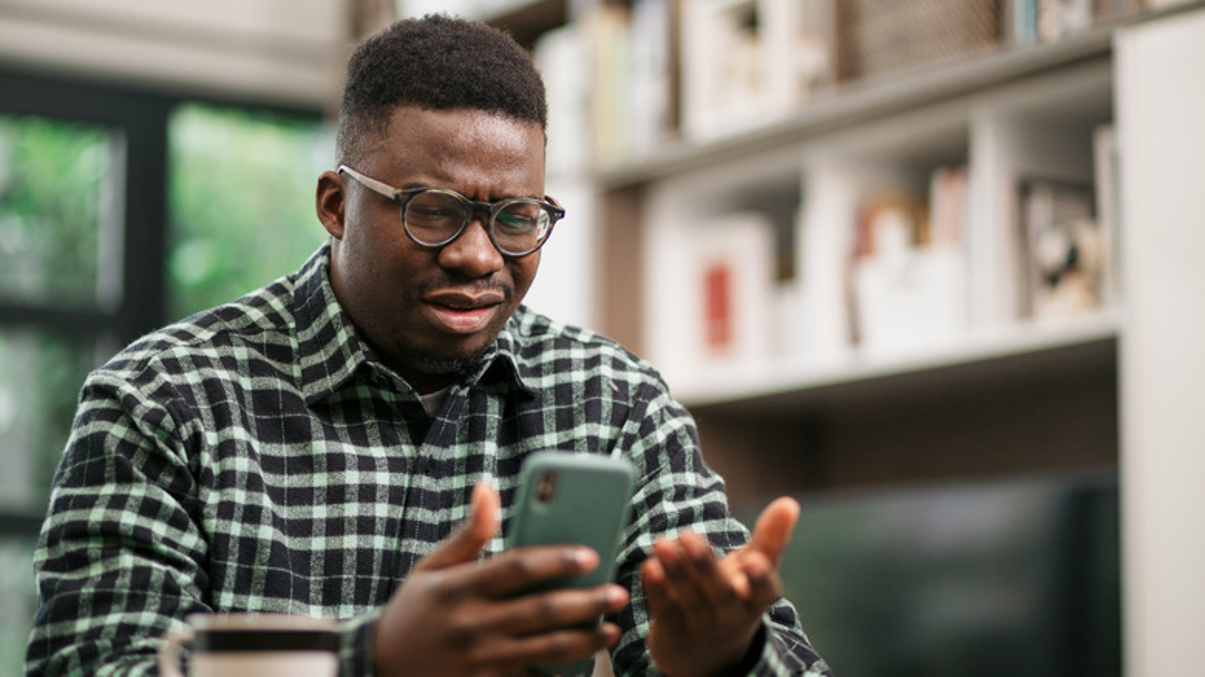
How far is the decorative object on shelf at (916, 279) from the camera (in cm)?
255.1
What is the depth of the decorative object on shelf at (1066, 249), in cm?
230.5
